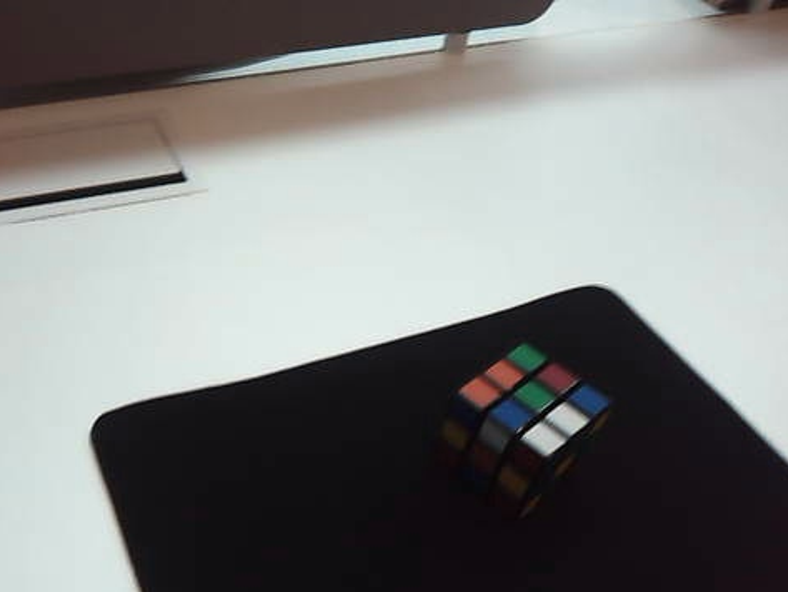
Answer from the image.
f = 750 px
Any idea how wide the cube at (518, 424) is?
6.9 cm
